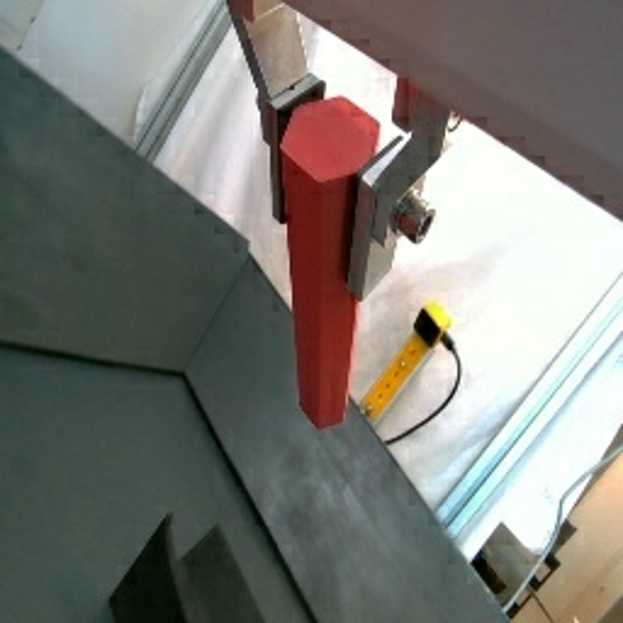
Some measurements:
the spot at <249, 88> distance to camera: 36.2 in
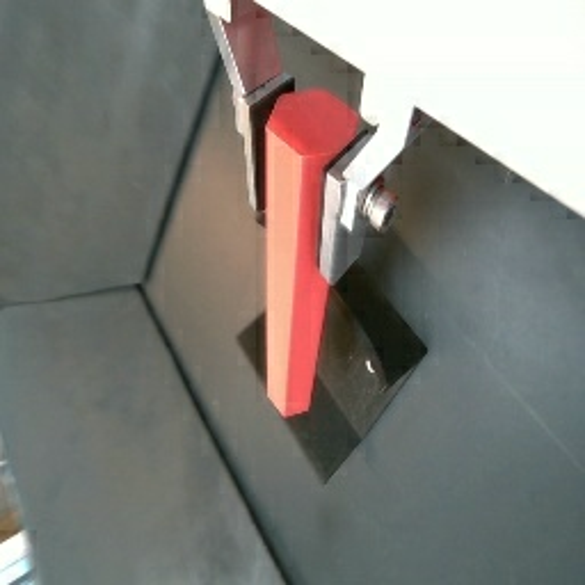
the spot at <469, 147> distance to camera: 9.0 in
